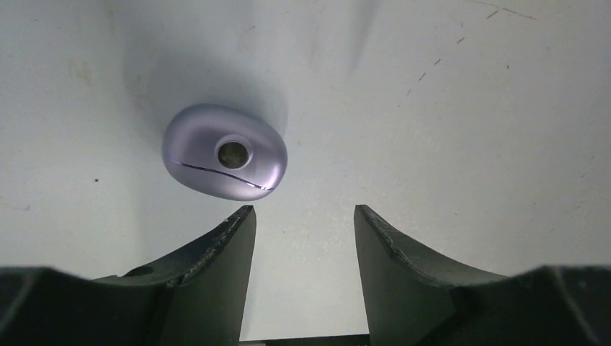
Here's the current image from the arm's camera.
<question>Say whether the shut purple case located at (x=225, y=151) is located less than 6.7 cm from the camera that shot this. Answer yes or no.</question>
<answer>No.</answer>
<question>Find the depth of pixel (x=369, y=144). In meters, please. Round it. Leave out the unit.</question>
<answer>0.20</answer>
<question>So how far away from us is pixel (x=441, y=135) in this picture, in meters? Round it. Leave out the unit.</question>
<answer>0.20</answer>
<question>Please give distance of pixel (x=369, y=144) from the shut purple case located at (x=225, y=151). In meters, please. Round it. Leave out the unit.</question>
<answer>0.09</answer>
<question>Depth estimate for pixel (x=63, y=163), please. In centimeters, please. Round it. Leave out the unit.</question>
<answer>17</answer>
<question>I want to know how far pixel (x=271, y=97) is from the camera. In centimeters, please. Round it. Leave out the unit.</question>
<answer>17</answer>
